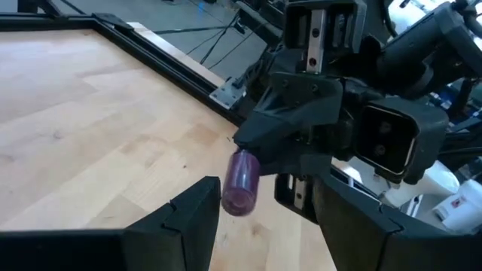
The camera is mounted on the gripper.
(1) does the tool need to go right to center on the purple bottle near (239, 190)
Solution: no
